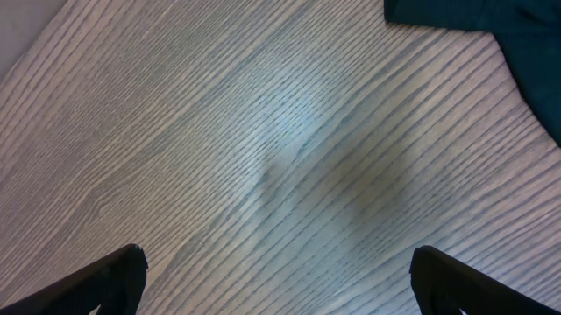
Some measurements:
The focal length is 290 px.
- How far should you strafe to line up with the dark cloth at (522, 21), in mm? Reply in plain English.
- I need to move sideways to line up with the dark cloth at (522, 21), and the move is 179 mm right.
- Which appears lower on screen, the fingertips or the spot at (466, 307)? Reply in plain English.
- In the picture, the spot at (466, 307) appears lower than the fingertips.
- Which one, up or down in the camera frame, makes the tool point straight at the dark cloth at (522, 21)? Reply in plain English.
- Seen from the hand camera, aiming at the dark cloth at (522, 21) calls for a shift up.
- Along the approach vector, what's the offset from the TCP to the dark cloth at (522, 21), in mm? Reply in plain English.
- Projected onto the approach axis, the distance from the fingertips to the dark cloth at (522, 21) comes to 160 mm.
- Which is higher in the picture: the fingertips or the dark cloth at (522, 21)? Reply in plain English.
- In the picture, the dark cloth at (522, 21) appears higher than the fingertips.
